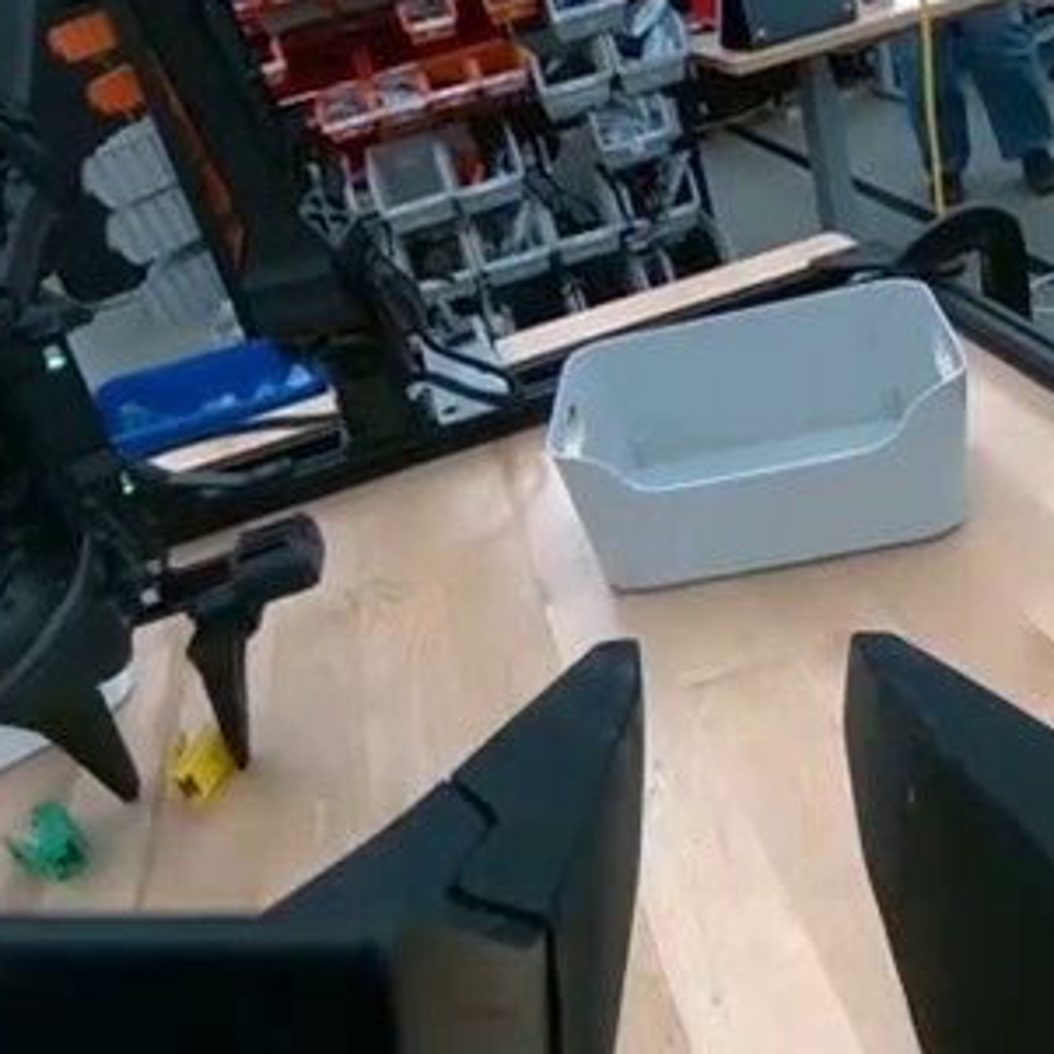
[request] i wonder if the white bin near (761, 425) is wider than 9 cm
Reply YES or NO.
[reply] YES
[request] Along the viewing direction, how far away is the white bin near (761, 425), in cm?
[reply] 63.9 cm
